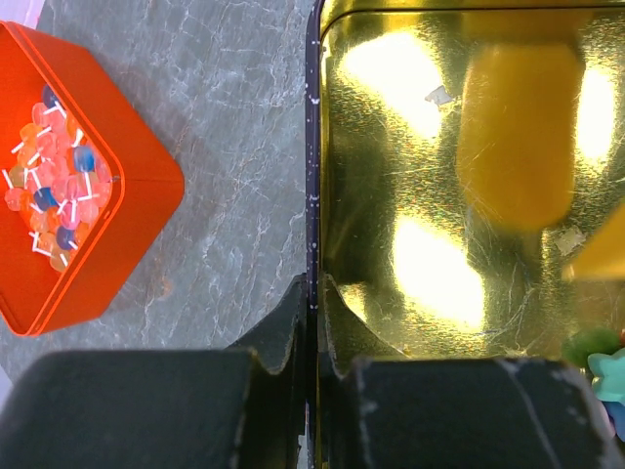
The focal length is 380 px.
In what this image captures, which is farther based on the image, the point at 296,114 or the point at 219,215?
the point at 219,215

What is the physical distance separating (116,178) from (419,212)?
18.7cm

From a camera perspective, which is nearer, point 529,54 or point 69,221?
point 529,54

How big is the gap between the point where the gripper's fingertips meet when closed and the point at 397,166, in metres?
0.070

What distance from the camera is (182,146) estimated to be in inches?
11.34

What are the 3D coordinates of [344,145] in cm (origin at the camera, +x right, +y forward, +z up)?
(1.2, 18.0, 4.3)

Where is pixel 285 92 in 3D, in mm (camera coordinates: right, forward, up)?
(-21, 246, 92)

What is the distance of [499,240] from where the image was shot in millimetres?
176

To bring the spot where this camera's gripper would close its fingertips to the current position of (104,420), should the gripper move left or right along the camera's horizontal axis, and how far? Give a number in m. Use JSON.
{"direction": "left", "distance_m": 0.016}

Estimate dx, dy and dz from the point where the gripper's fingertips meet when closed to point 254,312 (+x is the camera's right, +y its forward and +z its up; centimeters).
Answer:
(-4.4, 12.2, -3.5)

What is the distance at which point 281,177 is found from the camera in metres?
0.252

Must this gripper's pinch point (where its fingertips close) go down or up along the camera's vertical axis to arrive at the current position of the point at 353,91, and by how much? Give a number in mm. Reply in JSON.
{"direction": "up", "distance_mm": 85}

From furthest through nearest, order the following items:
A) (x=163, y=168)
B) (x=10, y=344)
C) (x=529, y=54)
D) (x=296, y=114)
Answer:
(x=10, y=344), (x=163, y=168), (x=296, y=114), (x=529, y=54)

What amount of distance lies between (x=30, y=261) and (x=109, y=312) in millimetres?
95

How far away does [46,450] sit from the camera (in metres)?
0.030

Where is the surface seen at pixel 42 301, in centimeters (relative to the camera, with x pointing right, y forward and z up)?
(-24.6, 33.7, -5.8)

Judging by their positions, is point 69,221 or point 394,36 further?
point 69,221

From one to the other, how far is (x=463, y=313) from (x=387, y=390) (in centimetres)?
16.4

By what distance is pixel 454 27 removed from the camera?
16.9 cm

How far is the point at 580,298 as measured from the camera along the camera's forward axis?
174 mm

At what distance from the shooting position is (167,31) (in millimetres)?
285

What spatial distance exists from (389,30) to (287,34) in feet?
0.306

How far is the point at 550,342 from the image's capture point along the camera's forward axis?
0.582 ft

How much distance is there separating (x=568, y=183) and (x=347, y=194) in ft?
0.326

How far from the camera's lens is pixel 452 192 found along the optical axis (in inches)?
6.95

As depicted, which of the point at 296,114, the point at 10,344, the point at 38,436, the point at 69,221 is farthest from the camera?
the point at 10,344

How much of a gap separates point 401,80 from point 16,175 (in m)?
0.390
